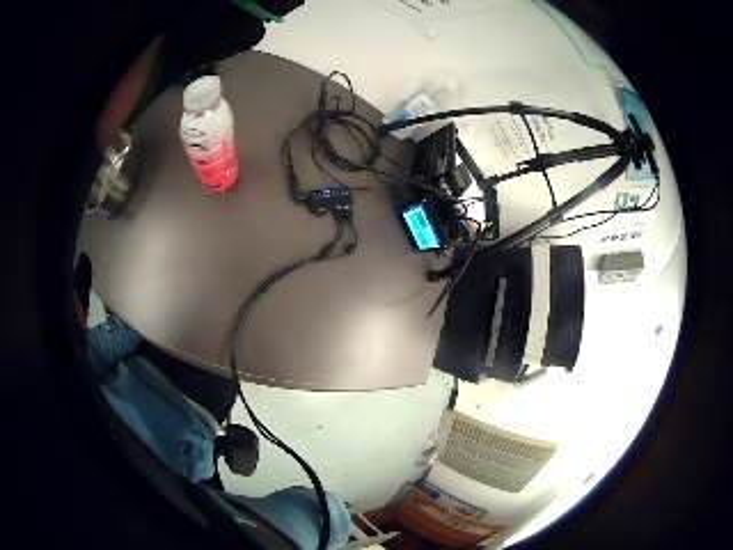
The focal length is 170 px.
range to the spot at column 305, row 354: 29 cm
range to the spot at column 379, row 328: 38 cm
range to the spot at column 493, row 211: 53 cm
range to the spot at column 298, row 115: 28 cm
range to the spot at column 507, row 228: 70 cm
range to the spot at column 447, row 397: 161 cm
